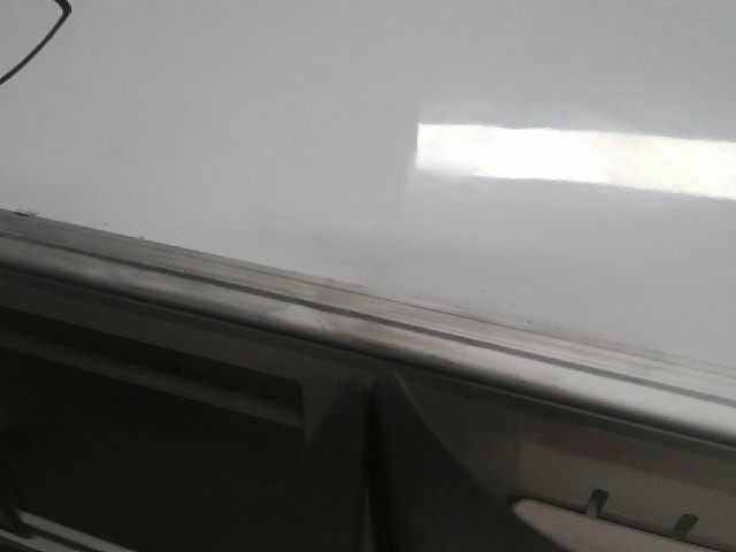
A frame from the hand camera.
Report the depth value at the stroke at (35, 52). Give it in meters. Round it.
0.24
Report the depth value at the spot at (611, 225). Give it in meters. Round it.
0.19
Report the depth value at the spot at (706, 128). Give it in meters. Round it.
0.19
